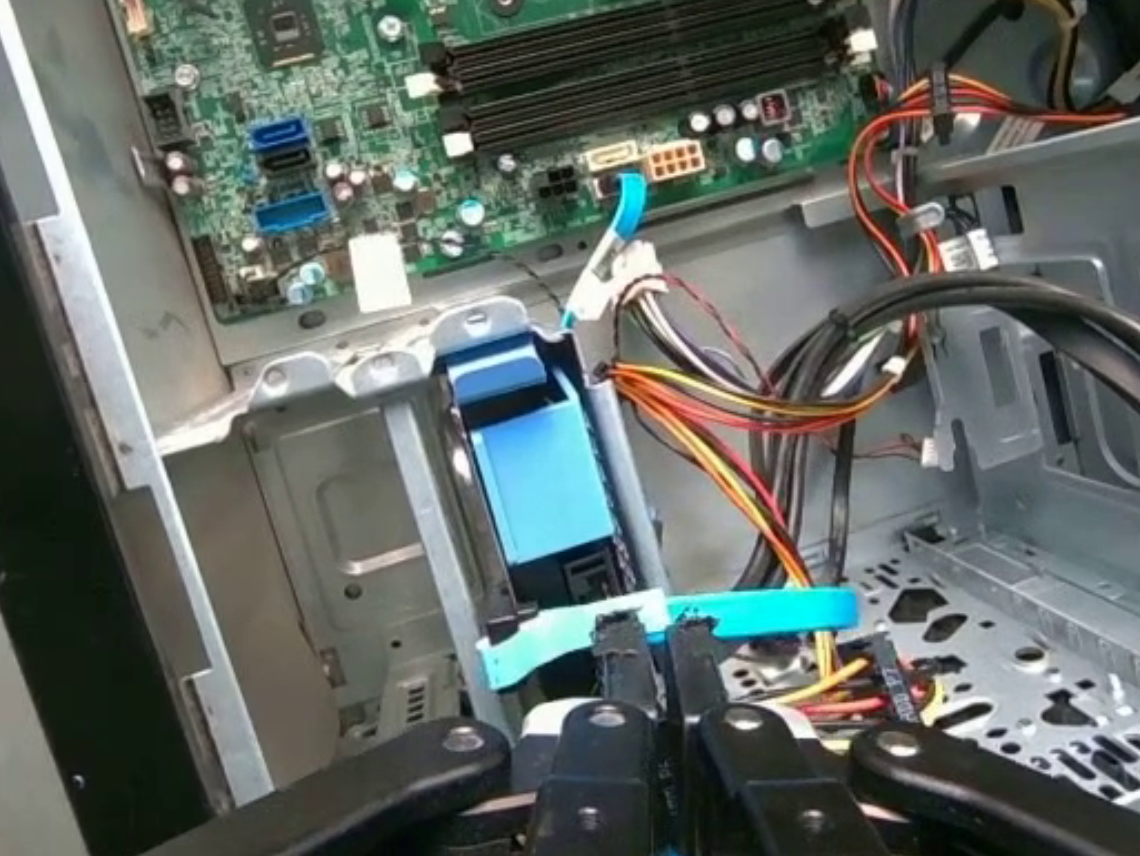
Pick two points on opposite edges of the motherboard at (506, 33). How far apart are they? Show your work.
Real span ≈ 24.3 cm
Edges: (131, 58), (863, 11)
Span in pixels = √((863 - 131)² + (58 - 11)²) = 734 px
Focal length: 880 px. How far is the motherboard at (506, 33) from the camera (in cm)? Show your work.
Distance = focal length × real span / span in pixels = 880 × 24.3 / 734 = 29.1 cm
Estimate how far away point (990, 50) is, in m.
0.340
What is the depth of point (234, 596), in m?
0.239
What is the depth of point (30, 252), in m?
0.135
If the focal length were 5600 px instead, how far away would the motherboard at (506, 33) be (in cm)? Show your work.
Distance = focal length × real span / span in pixels = 5600 × 24.3 / 734 = 185.4 cm
